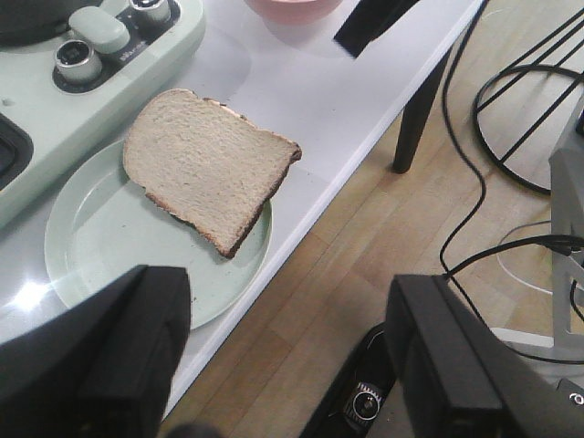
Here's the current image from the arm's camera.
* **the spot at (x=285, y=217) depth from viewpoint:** 39.6 cm
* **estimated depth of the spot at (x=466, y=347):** 8.5 cm
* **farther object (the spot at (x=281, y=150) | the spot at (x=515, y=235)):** The spot at (x=515, y=235)
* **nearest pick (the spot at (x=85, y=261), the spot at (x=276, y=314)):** The spot at (x=85, y=261)
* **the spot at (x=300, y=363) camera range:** 106.6 cm
